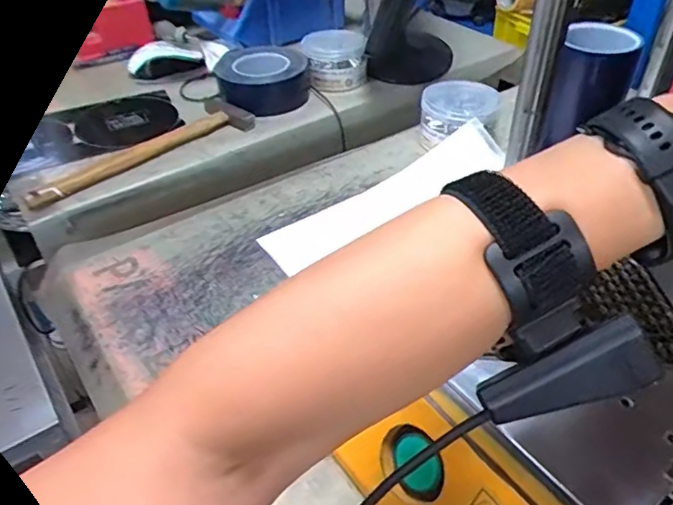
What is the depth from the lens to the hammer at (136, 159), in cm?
71.4
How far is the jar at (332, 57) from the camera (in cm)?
89.7
